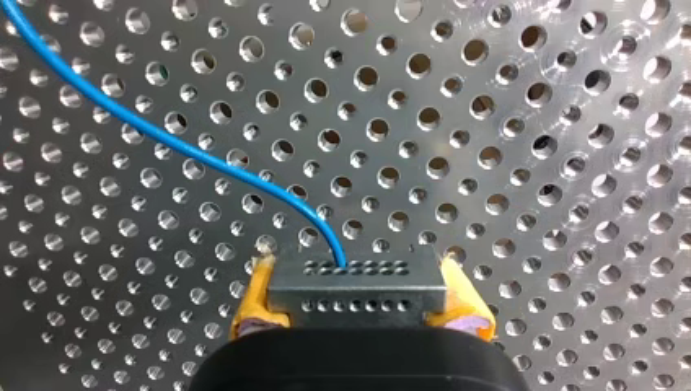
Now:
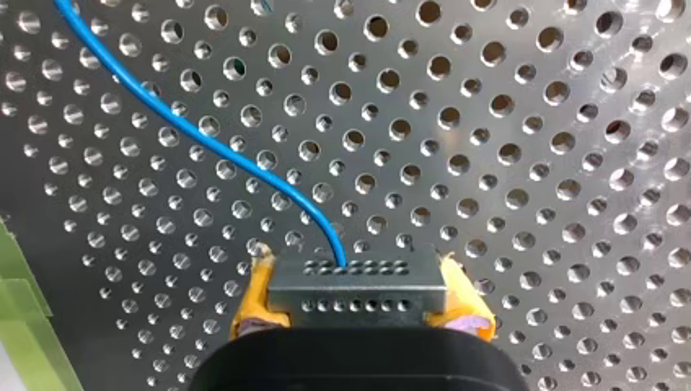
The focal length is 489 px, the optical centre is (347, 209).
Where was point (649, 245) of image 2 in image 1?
[631, 253]
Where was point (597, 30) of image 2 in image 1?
[581, 30]
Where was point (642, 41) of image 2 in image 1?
[626, 43]
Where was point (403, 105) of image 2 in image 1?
[381, 104]
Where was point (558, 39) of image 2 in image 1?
[541, 39]
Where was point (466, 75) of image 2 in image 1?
[447, 74]
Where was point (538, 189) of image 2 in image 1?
[519, 195]
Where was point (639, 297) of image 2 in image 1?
[620, 307]
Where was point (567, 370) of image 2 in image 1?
[546, 382]
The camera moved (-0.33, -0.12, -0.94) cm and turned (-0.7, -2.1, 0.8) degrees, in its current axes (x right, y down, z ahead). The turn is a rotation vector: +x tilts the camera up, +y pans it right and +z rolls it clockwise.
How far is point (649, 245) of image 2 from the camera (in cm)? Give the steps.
Same point in image 1: (631, 253)
Lens distortion: small
With the camera's turn undone = (631, 253) rotated by (0.7, 2.1, -0.8) degrees = (656, 244)
Parallax in x = 656 - 649 = 7 px, too small to triangulate
Estimated depth ≈ 20.6 cm
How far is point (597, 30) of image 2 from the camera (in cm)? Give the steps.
Same point in image 1: (581, 30)
Lens distortion: small
With the camera's turn undone = (581, 30) rotated by (0.7, 2.1, -0.8) degrees = (602, 16)
Parallax in y = 16 - 30 = -14 px
Pixels from centre = 16 - 209 = -193 px
Depth = (focal length · move down - pixels from centre · move ahead) / parallax = (489 · (-0.12) - (-193) · (-0.94)) / (-14) = (-58.68 - 181.42) / (-14) = -240.1 / (-14) = 17.1 cm
